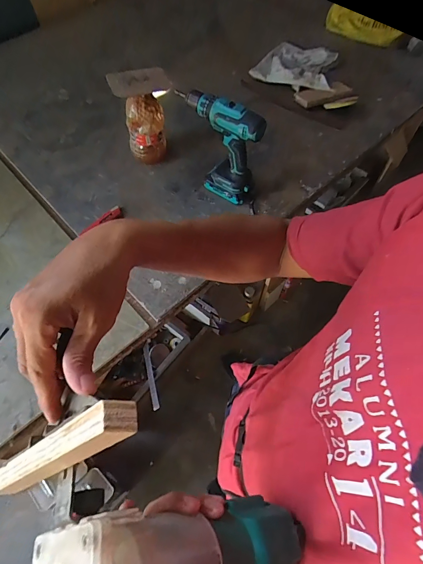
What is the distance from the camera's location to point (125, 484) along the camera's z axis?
1.24m

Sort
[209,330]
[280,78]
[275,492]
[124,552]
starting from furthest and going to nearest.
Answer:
1. [209,330]
2. [280,78]
3. [275,492]
4. [124,552]

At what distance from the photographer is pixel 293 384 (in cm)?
38.4

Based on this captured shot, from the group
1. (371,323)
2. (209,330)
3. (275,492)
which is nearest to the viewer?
(371,323)

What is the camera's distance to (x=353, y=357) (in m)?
0.29

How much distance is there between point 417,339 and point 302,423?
14.6 cm

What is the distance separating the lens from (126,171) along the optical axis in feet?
2.92

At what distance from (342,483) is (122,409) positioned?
198 mm

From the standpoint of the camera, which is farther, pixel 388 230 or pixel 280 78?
pixel 280 78

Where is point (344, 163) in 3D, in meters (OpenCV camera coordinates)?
(0.357, -0.318, 0.916)

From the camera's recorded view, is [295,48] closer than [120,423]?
No

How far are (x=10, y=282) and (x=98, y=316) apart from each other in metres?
0.59

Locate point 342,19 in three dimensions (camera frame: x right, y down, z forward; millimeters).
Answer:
(428, -860, 1118)

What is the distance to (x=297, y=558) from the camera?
307mm

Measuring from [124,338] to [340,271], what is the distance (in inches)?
18.02

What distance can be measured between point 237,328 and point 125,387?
1.722ft

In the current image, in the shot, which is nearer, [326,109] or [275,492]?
[275,492]

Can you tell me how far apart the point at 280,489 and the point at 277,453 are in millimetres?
34

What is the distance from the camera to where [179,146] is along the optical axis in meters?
0.96

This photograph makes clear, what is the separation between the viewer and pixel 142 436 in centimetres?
128.2

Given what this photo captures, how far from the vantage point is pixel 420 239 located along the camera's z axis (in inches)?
10.46

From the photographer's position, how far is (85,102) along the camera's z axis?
1039 millimetres

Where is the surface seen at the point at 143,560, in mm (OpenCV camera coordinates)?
(-45, 182, 223)
